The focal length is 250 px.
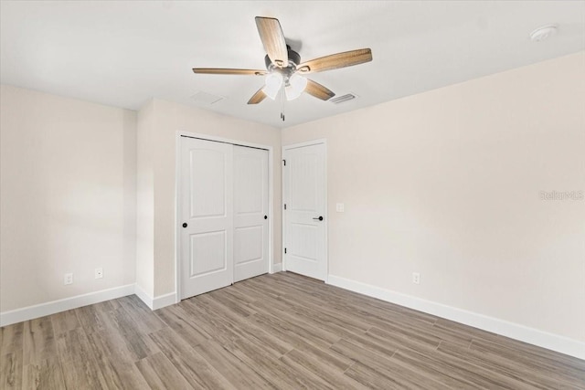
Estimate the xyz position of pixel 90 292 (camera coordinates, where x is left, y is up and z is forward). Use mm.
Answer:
(2489, -1208, 3094)

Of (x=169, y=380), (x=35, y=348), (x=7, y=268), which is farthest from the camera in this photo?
(x=7, y=268)

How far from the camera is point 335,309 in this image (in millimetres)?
2949

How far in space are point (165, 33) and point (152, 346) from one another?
8.47 ft

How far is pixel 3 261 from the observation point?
258 centimetres

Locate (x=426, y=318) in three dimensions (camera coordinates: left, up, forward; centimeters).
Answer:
(-146, -134, 273)

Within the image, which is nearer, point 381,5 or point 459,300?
point 381,5

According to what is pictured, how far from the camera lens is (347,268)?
3.55 m

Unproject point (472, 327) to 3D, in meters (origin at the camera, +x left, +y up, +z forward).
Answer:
(-1.81, -1.33, 2.52)

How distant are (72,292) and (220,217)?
6.19 ft

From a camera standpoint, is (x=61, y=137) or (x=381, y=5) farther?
(x=61, y=137)

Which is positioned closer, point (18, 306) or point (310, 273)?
point (18, 306)

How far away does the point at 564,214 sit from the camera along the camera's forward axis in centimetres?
213

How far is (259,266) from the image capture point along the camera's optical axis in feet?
13.6

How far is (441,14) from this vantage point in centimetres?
163

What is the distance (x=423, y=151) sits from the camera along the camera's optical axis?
114 inches

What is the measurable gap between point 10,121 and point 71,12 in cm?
191

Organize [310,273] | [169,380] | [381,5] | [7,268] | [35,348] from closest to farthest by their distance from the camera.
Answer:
[381,5] → [169,380] → [35,348] → [7,268] → [310,273]

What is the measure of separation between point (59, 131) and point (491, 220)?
4.78 m

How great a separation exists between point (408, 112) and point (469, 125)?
0.66 m

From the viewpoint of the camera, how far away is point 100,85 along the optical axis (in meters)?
2.64

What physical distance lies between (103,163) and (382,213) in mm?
3624

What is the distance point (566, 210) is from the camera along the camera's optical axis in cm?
212
